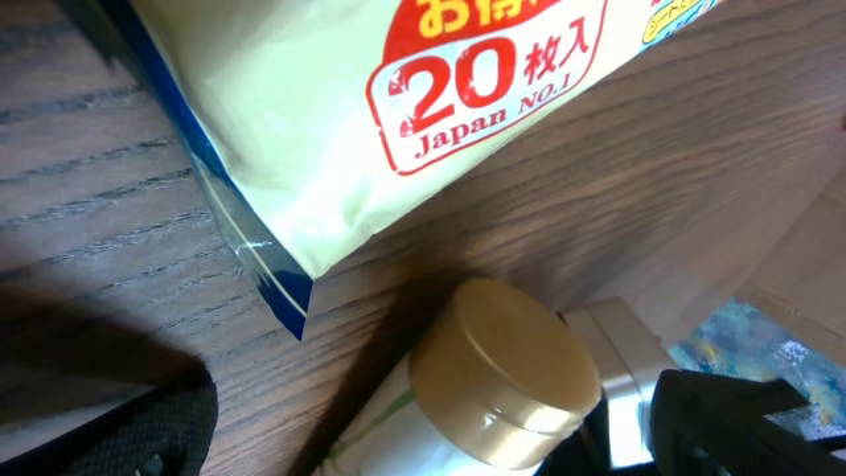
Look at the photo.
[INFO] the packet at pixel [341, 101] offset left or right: 0.4 inches to the left
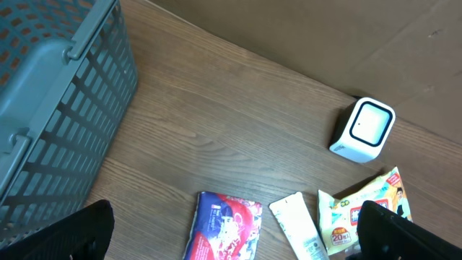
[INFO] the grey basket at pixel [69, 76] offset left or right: 6.9 inches to the left
